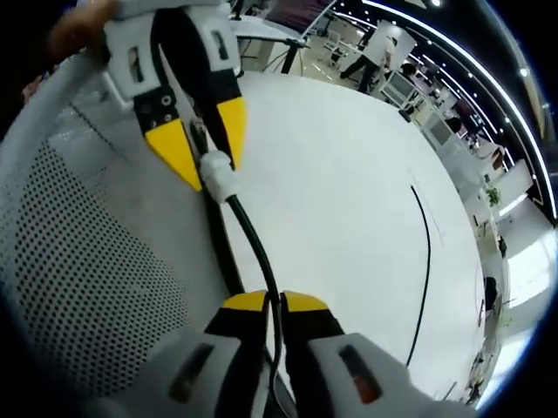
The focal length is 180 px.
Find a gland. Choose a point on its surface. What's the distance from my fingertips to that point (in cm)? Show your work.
Where the fingertips would meet: pixel (284, 295), depth ≈ 12.5 cm
Gland: pixel (219, 174), depth ≈ 9.6 cm
Forward = object depth − fingertip depth = 9.6 − 12.5 = -2.9 cm
Right of the fingertips ≈ -3.7 cm
Down from the fingertips ≈ -8.2 cm
Total distance = √(forward² + right² + down²) = √((-2.9)² + (-3.7)² + (-8.2)²) = 9.5 cm
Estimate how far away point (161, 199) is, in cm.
22.4
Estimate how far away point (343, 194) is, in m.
0.329
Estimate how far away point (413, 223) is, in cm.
37.5
